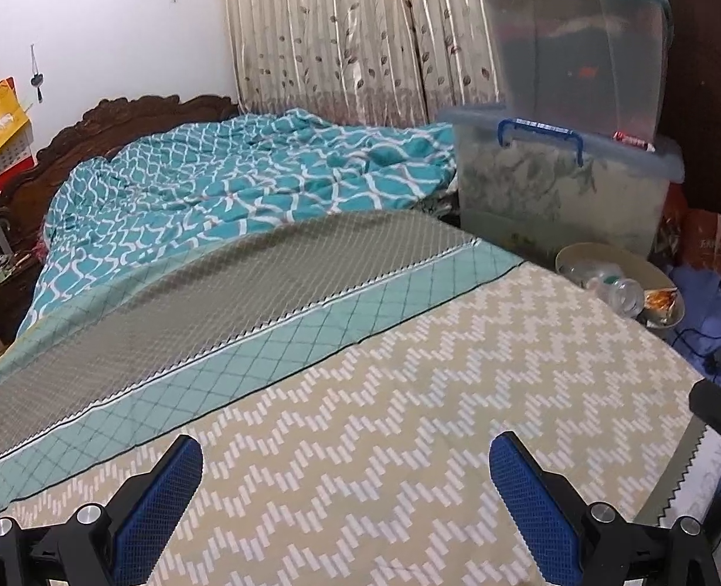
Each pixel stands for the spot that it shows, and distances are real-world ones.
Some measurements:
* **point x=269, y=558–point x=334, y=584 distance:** 4.4 centimetres
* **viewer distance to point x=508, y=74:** 54.8 centimetres
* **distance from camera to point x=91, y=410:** 28.5 centimetres
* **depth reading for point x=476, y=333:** 33.4 centimetres
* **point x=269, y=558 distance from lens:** 17.0 centimetres
